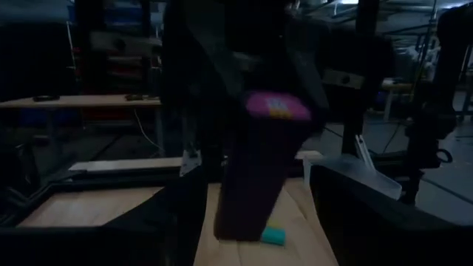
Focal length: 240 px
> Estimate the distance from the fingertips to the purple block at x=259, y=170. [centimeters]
2.3 cm.
